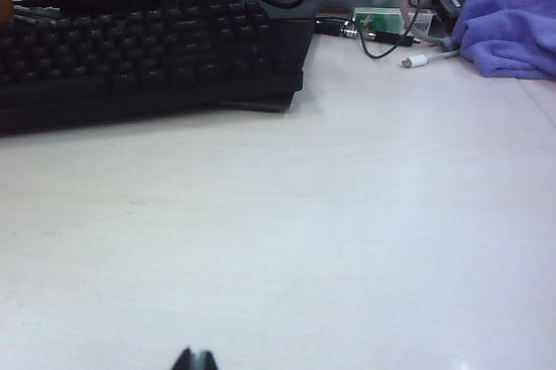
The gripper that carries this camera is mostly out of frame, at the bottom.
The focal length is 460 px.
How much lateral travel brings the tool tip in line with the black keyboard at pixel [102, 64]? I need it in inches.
4.4 in to the left
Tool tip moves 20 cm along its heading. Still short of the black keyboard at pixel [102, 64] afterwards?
Yep
